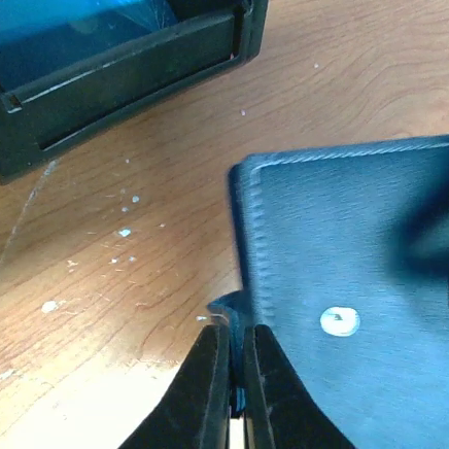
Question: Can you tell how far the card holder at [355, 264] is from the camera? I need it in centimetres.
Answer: 11.5

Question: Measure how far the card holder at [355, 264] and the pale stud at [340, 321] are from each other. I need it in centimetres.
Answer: 1.7

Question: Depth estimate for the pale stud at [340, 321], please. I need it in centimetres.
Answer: 11.3

